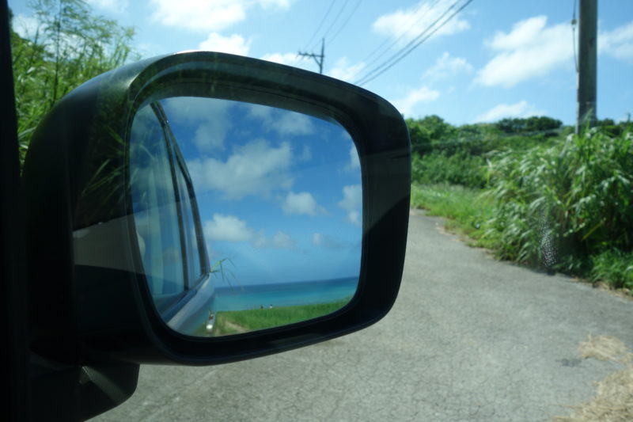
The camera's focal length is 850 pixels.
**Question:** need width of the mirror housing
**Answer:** 23.0 cm

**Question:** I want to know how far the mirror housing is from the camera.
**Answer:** 48.9 cm

